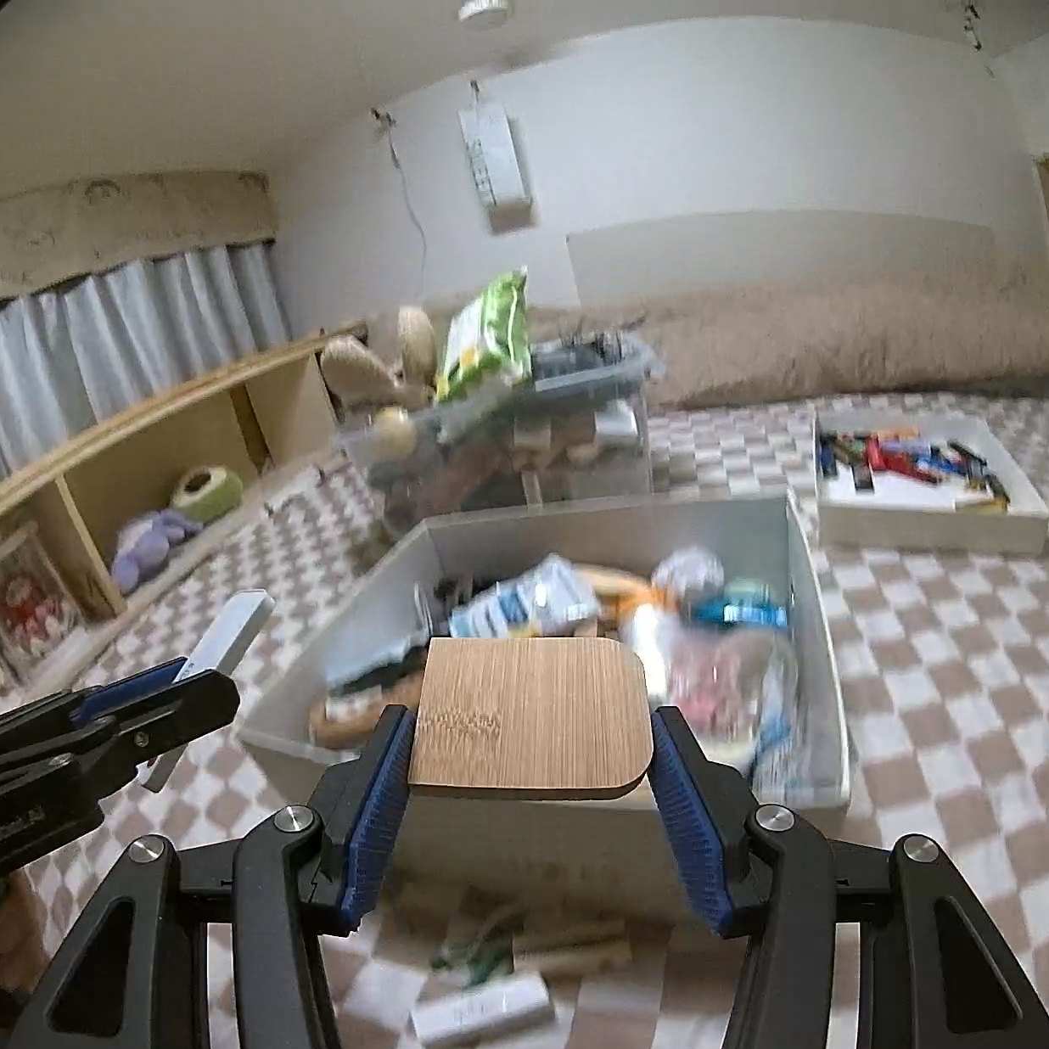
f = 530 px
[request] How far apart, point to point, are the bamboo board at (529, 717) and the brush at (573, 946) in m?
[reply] 0.166 metres
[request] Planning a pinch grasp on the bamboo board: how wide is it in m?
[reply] 0.053 metres
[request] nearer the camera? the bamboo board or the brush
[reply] the bamboo board
